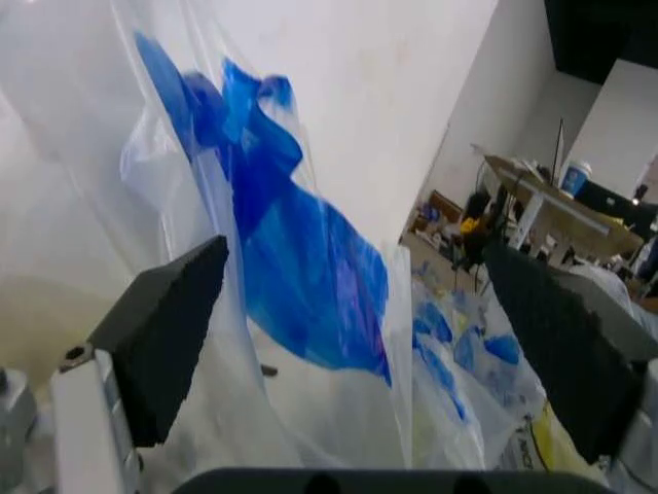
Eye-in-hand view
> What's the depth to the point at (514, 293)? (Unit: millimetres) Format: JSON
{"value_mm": 108}
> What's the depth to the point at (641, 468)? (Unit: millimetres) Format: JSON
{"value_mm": 72}
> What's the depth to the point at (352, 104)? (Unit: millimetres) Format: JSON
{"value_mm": 397}
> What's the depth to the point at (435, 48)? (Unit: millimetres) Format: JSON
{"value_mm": 463}
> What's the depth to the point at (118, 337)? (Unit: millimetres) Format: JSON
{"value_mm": 73}
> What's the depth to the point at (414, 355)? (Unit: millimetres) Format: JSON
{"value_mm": 595}
